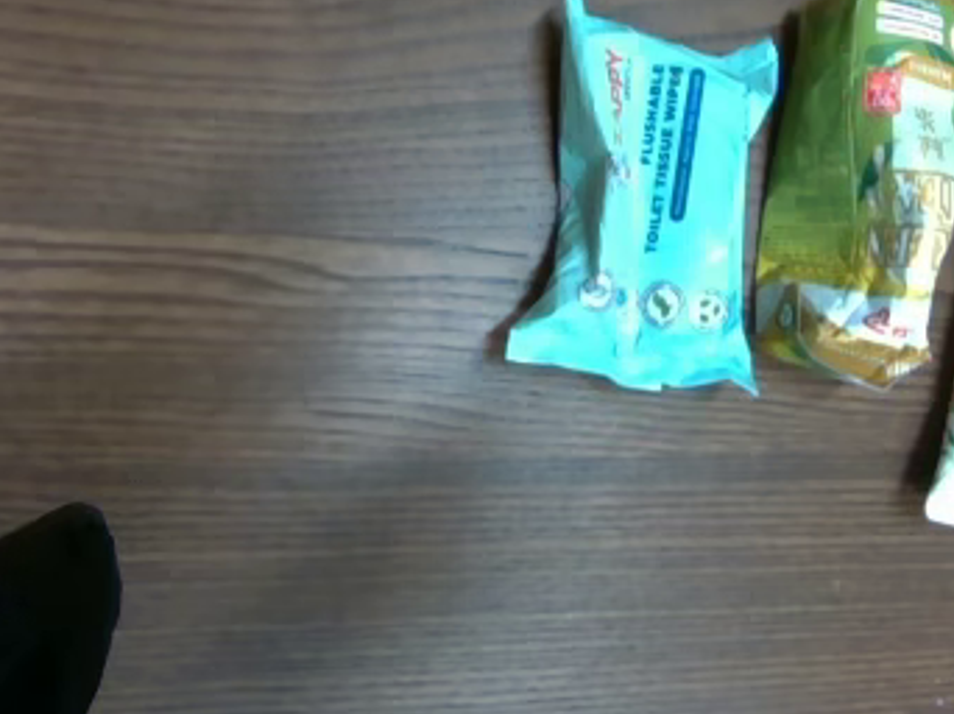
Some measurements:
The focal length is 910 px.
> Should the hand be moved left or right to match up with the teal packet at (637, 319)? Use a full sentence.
In this image, the teal packet sits on the gripper's right.
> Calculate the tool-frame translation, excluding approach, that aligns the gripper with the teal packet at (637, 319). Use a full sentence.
To line the gripper up with the teal packet at (637, 319) in its own frame, it should move 2.0 centimeters to the right and 7.5 centimeters down.
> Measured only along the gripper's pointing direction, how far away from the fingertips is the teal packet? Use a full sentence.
Measured along the approach axis, the fingertips are short of the teal packet by 17.3 centimeters.
